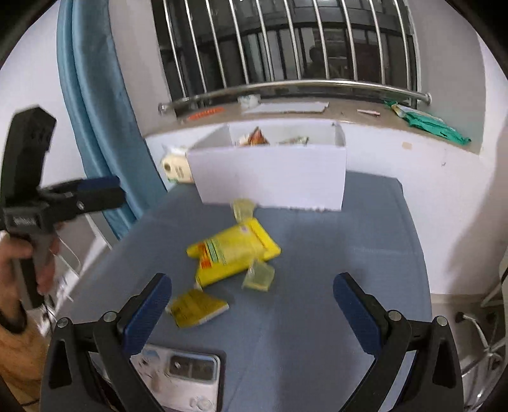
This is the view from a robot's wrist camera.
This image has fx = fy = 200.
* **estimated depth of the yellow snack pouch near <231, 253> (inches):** 10.8
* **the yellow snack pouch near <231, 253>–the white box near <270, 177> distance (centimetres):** 14.1
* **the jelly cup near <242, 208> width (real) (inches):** 1.6
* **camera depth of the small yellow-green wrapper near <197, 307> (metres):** 0.200
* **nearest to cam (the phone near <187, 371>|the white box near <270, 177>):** phone
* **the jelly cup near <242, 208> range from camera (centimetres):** 33.9
